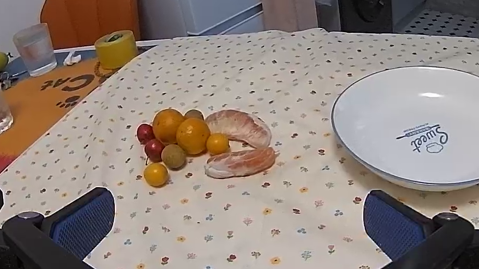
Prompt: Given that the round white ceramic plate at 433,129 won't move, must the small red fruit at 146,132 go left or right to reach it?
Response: right

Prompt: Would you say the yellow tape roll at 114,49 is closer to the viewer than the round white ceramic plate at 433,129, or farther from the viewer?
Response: farther

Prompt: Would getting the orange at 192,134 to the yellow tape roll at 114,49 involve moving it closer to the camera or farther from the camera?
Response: farther

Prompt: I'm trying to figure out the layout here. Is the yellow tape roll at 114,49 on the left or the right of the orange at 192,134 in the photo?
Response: left

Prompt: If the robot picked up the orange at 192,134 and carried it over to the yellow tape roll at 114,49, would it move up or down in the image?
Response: up

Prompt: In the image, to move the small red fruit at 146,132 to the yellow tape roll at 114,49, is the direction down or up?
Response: up

